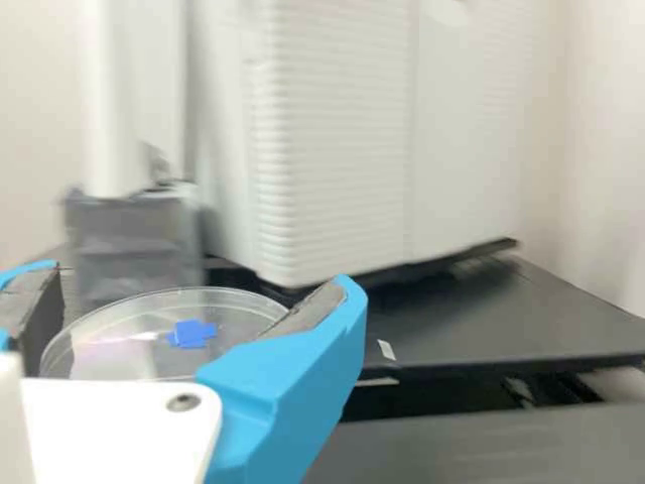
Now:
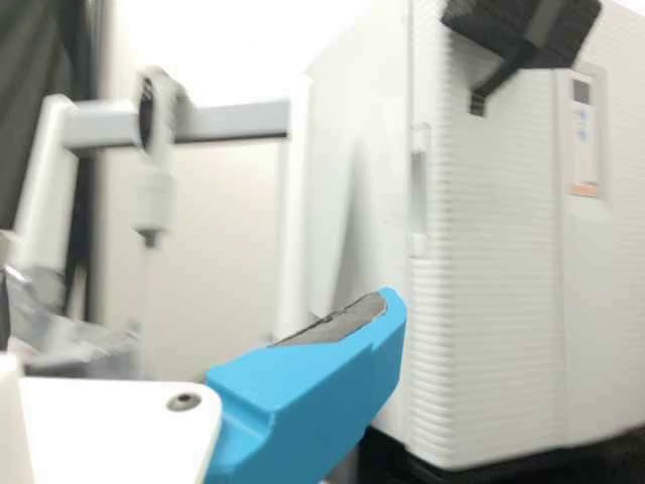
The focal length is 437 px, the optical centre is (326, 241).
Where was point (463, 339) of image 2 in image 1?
[304, 156]
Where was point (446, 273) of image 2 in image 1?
[283, 78]
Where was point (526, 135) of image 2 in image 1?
out of view
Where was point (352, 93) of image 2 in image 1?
out of view
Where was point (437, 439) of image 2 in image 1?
[280, 260]
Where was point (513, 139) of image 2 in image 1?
out of view
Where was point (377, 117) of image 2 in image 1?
out of view
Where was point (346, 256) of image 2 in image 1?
[188, 80]
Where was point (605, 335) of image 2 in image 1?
[456, 154]
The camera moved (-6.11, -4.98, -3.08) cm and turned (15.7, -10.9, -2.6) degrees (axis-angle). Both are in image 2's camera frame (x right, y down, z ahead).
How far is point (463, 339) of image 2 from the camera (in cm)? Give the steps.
Same point in image 1: (304, 156)
Lens distortion: small
With the camera's turn undone = (304, 156) rotated by (-15.7, 10.9, 2.6) degrees = (389, 278)
Disparity in x = 389 - 463 = -74 px
Pixels from centre = 389 - 326 = 63 px
Depth = (focal length · move right - pixels from centre · move ahead) / disparity = (437 · (-6.11) - 63 · (-3.08)) / (-74) = (-2670.07 - (-194.04)) / (-74) = -2476.03 / (-74) = 33.5 cm
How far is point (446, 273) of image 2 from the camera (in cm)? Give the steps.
Same point in image 1: (283, 78)
Lens distortion: small
With the camera's turn undone = (283, 78) rotated by (-15.7, 10.9, 2.6) degrees = (371, 205)
Disparity in x = 371 - 446 = -75 px
Pixels from centre = 371 - 326 = 45 px
Depth = (focal length · move right - pixels from centre · move ahead) / disparity = (437 · (-6.11) - 45 · (-3.08)) / (-75) = (-2670.07 - (-138.6)) / (-75) = -2531.47 / (-75) = 33.8 cm
